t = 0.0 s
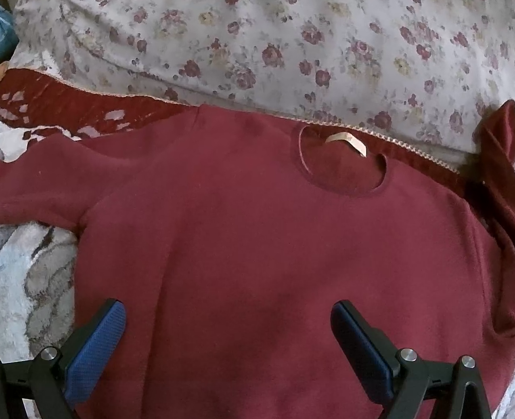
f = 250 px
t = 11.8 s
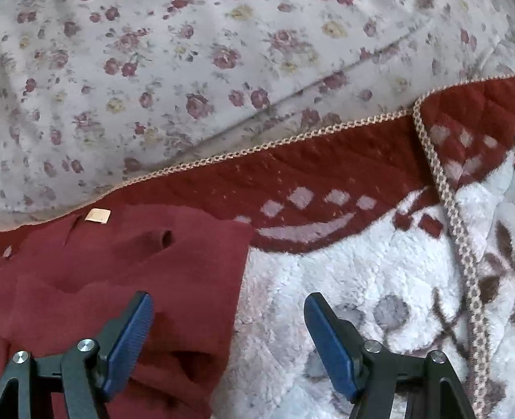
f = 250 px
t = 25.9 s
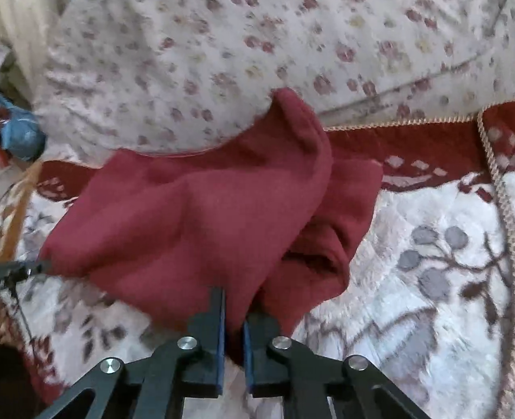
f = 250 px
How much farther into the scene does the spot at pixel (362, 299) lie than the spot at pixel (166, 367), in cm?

10.1 cm.

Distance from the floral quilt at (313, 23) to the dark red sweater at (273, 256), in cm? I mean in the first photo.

28.1 cm.

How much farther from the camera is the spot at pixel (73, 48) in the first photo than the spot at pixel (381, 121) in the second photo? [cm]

5.3 cm.

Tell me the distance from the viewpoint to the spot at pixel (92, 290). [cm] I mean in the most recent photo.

24.8 cm.

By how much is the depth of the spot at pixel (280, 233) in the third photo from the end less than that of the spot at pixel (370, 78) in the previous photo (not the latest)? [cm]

5.7 cm.

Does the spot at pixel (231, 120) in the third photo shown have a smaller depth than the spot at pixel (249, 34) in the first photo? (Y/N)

N.

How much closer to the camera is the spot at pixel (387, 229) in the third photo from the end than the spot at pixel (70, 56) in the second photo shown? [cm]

3.7 cm.

